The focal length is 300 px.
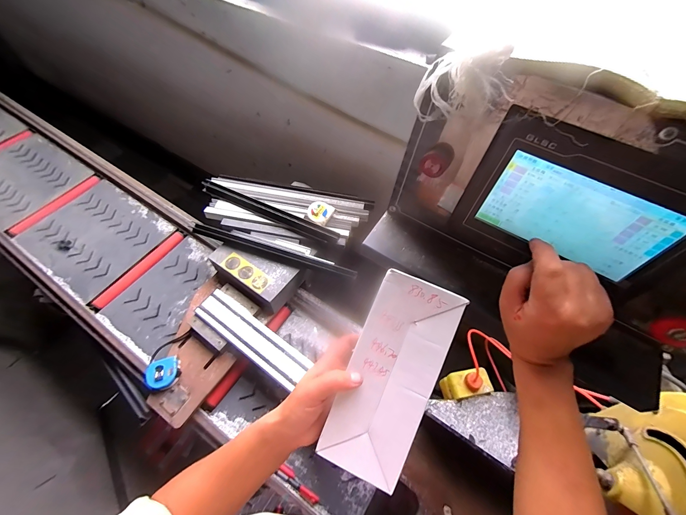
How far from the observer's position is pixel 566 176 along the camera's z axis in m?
0.278

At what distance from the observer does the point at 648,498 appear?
38.9 cm

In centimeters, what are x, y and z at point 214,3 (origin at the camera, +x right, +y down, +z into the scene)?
(-39.6, -78.2, 92.9)

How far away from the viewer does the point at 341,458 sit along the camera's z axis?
1.078 feet

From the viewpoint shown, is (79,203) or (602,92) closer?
(602,92)

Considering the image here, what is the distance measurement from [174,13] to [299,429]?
1.309 meters

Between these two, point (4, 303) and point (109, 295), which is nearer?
point (109, 295)

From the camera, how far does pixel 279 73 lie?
103.1 cm

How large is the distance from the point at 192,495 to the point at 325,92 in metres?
1.118

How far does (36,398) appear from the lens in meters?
1.339

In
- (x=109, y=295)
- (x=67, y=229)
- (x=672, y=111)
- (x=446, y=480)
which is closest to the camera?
(x=672, y=111)

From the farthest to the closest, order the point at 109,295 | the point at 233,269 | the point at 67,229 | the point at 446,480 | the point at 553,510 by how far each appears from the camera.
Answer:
the point at 67,229 > the point at 109,295 > the point at 233,269 > the point at 446,480 > the point at 553,510

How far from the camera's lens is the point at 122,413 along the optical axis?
4.184 ft

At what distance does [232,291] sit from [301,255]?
0.678ft

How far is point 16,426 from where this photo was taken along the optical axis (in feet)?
4.199

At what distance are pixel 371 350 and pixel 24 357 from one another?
6.163ft

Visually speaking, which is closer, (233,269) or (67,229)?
(233,269)

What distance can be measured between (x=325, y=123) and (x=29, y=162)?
1.090 metres

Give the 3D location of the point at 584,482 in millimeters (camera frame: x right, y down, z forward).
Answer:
(211, 197, 264)

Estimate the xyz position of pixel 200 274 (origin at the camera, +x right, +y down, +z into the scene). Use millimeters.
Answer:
(-426, 51, 904)

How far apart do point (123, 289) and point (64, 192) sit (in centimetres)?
49.9

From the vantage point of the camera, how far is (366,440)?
0.327 m

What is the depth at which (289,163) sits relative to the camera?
48.03 inches
